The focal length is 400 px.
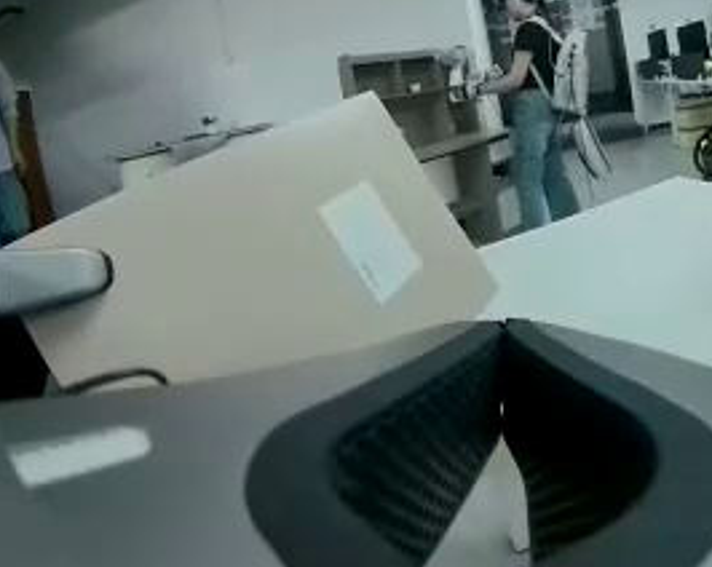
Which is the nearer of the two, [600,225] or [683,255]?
[683,255]

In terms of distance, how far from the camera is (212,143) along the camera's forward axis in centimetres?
323.8

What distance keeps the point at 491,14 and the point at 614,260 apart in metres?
4.425

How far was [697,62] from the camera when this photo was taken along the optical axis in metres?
2.085

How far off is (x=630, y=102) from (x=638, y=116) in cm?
18.7

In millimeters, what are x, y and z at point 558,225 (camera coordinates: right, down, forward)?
(359, -89, 675)

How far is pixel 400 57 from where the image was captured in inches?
83.38

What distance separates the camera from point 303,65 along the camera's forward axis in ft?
9.418

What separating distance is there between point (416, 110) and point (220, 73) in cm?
180.7

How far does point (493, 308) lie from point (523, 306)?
3.8 cm

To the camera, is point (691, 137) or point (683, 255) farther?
point (691, 137)

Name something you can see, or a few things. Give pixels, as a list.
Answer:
- box (255, 247)

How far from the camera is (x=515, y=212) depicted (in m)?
2.408

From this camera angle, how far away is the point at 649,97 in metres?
3.314

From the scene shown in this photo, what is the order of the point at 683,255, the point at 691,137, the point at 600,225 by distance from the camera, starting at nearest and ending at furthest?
the point at 683,255 < the point at 600,225 < the point at 691,137

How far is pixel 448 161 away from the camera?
255.0 cm

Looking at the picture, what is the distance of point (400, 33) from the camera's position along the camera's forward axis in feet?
8.337

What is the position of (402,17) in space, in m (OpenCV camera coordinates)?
(0.225, -1.851, 2.480)
